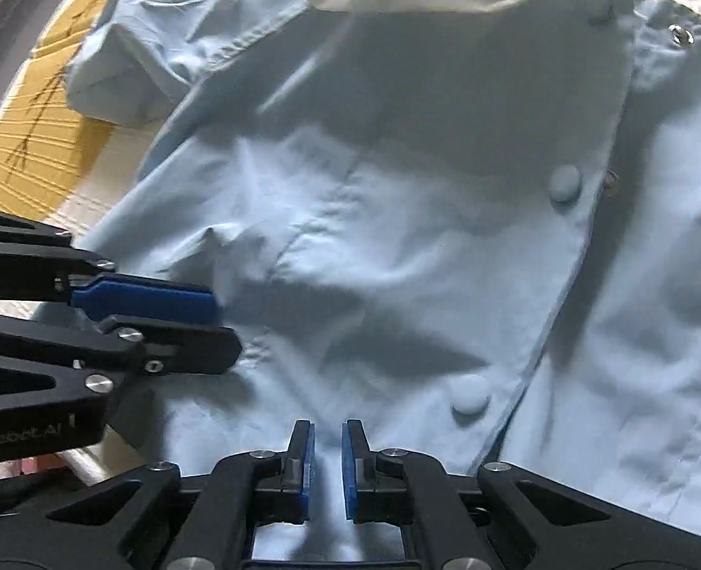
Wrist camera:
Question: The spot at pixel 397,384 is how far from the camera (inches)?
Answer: 6.4

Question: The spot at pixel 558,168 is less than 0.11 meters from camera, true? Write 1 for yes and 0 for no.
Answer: 0

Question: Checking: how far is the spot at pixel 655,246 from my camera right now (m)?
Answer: 0.143

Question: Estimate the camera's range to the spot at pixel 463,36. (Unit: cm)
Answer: 16.8

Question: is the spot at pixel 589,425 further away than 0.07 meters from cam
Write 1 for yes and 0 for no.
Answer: 1

